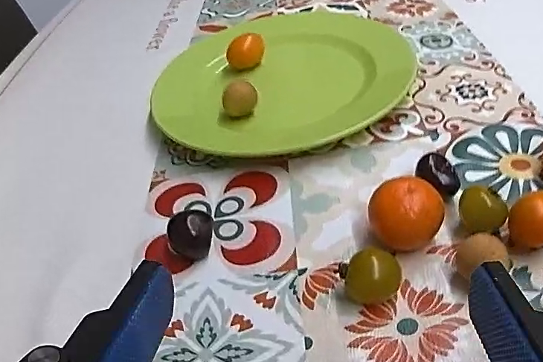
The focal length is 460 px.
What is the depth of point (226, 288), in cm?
23.5
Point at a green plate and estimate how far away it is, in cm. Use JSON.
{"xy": [332, 74], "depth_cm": 38.2}
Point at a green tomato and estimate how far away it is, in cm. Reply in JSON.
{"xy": [480, 209], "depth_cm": 22.9}
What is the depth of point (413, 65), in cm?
34.7
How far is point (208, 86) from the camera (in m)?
0.388
